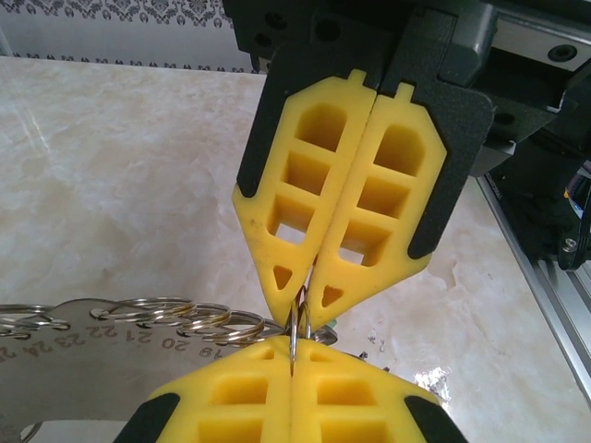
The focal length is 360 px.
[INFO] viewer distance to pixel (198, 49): 611mm
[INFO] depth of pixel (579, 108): 296mm
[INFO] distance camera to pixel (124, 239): 322mm
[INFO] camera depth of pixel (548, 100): 104mm
